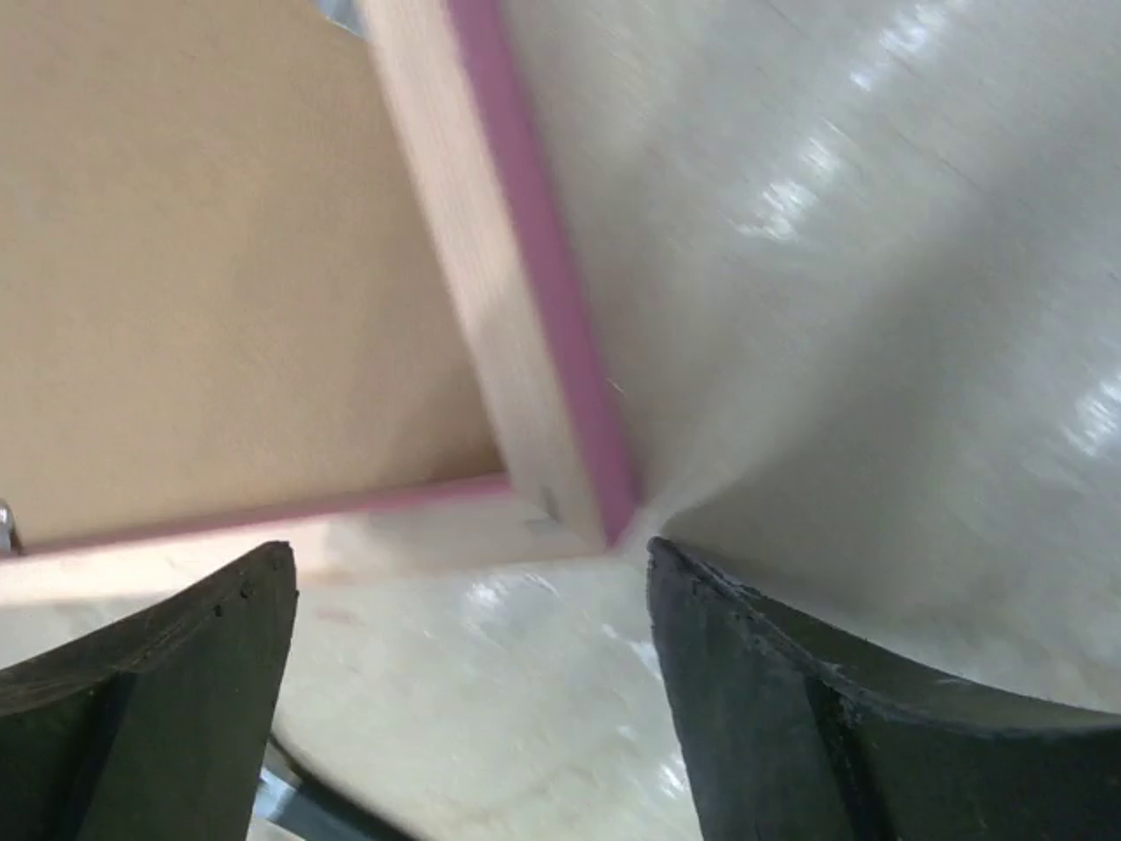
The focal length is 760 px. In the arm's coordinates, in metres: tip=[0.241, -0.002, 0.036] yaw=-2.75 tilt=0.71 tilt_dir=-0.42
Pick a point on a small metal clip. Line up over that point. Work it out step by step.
Small metal clip: pixel (9, 542)
Spot straight below the gripper: (486, 553)
Gap right in the picture ~ -0.202 m
Gap up in the picture ~ -0.052 m
Picture right, in the arm's axes = (cos(yaw), sin(yaw)) = (cos(-2.75), sin(-2.75)) = (-0.924, -0.382)
Picture up, in the arm's axes = (-sin(yaw), cos(yaw)) = (0.382, -0.924)
Move = gap right * picture right + gap up * picture up = -0.202 * (-0.924, -0.382) + (-0.052) * (0.382, -0.924) = (0.167, 0.125) m
Target = tip + move = (0.241, -0.002) + (0.167, 0.125) = (0.408, 0.123) m
Distance to move = sqrt(0.167**2 + 0.125**2) = 0.209 m
Lined up before moving (within 0.02 m)? 0.209 >= 0.02, so no
